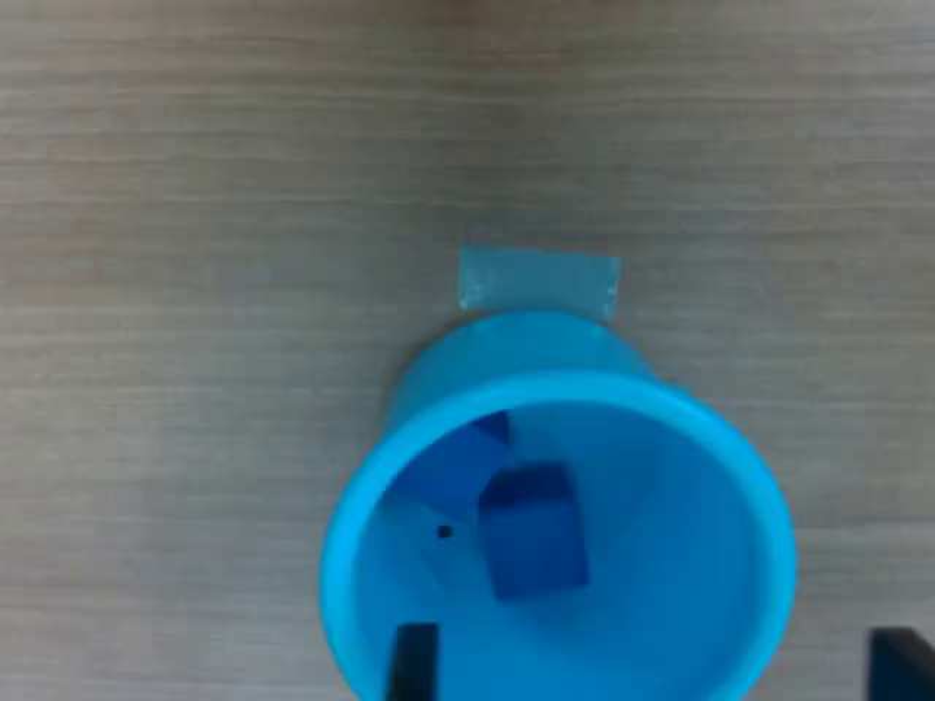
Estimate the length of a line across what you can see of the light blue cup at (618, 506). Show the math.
True size ≈ 9.1 cm
Edges: (338, 506), (785, 506)
Size in pixels = 785 − 338 = 447 px
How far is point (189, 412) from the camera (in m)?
0.252
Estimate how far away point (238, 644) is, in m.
0.278
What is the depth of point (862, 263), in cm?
24.5
